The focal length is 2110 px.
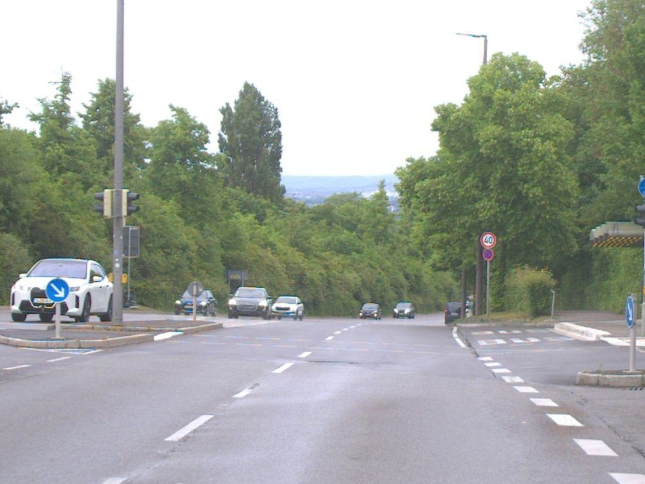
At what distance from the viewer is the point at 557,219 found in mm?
79813

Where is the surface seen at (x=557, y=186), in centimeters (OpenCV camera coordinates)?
(875, -206, 7841)

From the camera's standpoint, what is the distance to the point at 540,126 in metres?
80.1

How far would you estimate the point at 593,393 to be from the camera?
26.9m

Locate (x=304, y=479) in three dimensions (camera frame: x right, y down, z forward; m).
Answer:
(-0.14, 1.71, 15.25)

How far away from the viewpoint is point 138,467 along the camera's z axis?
51.1ft

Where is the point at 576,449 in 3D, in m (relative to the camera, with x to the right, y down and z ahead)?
(2.23, 1.81, 18.49)

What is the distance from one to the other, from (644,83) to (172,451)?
43.9 meters

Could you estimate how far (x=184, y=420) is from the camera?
20.0m

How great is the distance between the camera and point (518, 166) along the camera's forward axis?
3136 inches

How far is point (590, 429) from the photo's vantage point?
20611 mm

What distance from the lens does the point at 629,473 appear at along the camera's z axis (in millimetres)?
16580

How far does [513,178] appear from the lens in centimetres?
7992
